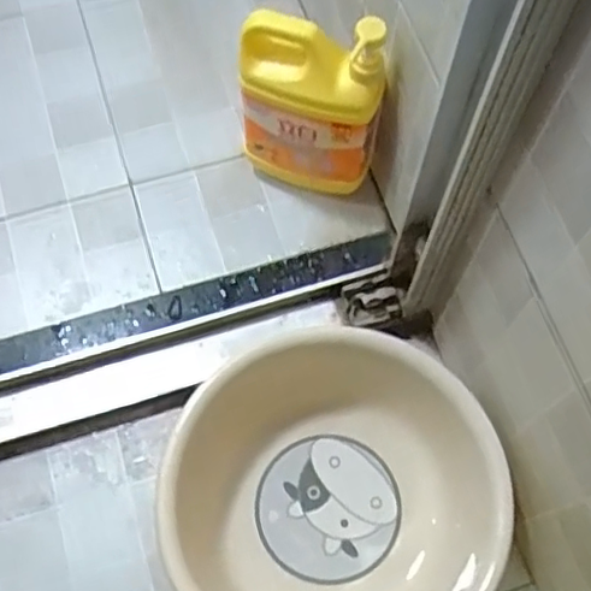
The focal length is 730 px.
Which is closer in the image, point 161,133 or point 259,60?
point 259,60

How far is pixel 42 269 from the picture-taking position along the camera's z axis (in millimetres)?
860

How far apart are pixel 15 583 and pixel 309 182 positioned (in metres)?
0.536

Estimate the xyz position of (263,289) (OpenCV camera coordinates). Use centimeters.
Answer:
(-3.6, -0.7, 81.8)

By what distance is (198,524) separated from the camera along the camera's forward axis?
0.738 meters

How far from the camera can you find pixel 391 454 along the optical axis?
2.479 ft

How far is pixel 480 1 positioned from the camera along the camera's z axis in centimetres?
46.7

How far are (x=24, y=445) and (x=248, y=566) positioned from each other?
0.268m

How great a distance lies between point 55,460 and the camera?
0.778 metres

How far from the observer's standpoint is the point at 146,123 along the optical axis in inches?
37.82

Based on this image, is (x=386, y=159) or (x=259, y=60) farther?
(x=386, y=159)

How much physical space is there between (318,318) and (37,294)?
1.080 feet

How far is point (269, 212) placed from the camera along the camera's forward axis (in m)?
0.858

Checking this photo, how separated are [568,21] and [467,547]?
0.467 metres

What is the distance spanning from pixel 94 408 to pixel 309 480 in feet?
0.795

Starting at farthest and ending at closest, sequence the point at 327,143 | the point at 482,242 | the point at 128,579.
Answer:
the point at 327,143, the point at 128,579, the point at 482,242

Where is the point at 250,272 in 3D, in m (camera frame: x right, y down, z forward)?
(-0.051, -0.026, 0.831)

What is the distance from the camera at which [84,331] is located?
81.8cm

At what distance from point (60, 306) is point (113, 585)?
0.321m

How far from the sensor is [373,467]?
76.4 cm

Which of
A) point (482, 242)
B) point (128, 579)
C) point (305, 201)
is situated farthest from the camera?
point (305, 201)

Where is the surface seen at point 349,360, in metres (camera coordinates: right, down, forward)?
(0.053, 0.064, 0.711)
